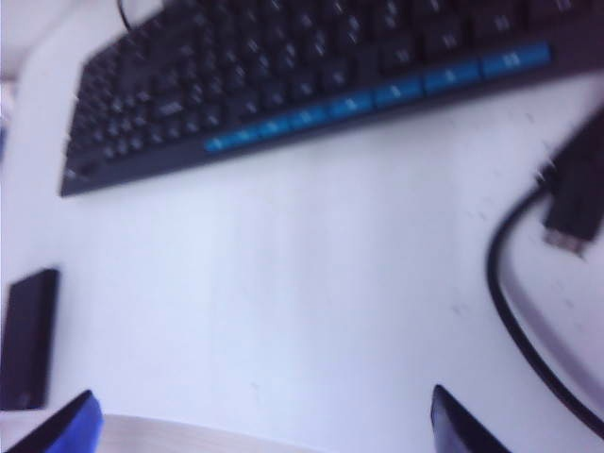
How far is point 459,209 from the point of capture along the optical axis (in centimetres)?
17.3

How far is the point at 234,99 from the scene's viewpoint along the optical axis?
24.4 centimetres

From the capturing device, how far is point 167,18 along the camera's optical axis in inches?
12.30

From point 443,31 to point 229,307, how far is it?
0.566ft

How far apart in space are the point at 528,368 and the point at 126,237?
0.280 meters

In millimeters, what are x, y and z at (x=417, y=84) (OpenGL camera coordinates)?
(44, 56, -173)

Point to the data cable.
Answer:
[507, 316]

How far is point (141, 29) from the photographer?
33.6 centimetres

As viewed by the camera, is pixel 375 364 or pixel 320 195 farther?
pixel 320 195

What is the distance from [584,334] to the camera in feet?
0.456

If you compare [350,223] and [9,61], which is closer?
[350,223]

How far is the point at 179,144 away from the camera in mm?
273

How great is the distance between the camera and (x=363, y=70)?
7.49 inches

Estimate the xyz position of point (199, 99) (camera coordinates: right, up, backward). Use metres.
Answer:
(-0.067, 0.078, -0.266)

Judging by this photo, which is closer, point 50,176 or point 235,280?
point 235,280

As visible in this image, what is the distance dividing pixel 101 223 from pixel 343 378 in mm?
258

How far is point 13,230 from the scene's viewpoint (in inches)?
18.74

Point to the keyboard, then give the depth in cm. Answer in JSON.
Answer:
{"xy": [311, 84], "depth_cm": 20.8}

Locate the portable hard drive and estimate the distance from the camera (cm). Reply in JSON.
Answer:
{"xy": [29, 335], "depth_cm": 36.8}

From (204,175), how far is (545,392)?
0.725 feet
